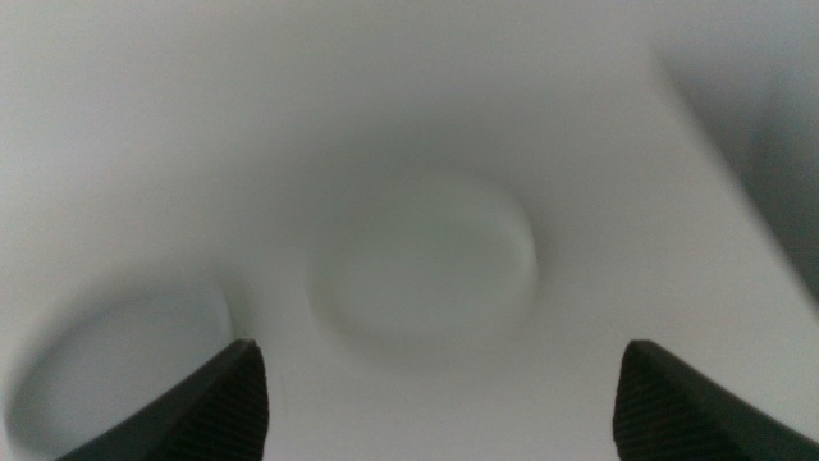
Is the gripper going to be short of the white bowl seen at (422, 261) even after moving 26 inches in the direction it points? No.
